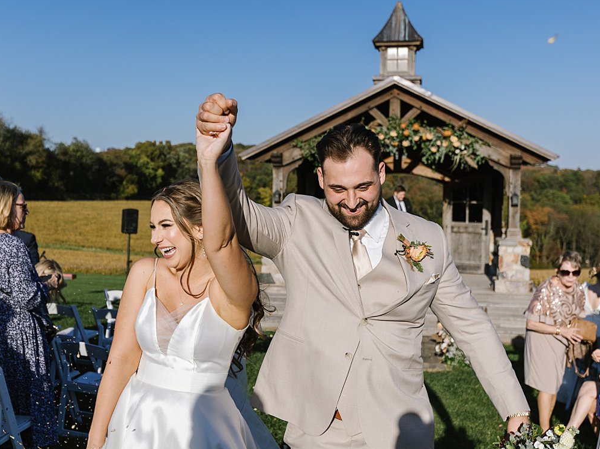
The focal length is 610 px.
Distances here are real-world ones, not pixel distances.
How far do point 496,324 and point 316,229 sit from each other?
997cm

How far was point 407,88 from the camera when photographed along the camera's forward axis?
1354 cm

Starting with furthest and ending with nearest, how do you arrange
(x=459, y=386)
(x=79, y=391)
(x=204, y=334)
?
1. (x=459, y=386)
2. (x=79, y=391)
3. (x=204, y=334)

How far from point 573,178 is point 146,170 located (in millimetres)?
43418

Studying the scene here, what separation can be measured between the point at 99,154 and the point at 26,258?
214ft

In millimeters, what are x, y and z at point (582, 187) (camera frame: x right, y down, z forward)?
(21912, -2892, 48296)

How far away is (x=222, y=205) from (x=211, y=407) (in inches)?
44.5

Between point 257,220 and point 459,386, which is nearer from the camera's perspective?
point 257,220

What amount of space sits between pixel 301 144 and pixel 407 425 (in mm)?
11615

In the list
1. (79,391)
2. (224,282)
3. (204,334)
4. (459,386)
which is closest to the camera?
(224,282)

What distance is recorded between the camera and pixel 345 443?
96.9 inches

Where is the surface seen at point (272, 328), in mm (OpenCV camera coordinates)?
(-527, 1987, 11625)

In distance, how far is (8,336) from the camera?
14.5 ft

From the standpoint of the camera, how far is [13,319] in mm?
4437

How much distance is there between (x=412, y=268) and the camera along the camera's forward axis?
253 centimetres

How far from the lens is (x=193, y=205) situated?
275 centimetres

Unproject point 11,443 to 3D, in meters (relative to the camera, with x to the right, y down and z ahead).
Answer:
(-2.06, 1.57, 4.31)

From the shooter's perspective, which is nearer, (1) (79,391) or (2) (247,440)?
(2) (247,440)

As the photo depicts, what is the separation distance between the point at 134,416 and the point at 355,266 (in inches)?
43.8

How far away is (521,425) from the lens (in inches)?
95.3

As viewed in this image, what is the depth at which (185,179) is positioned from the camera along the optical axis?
9.41ft

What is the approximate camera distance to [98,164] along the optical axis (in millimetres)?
65170
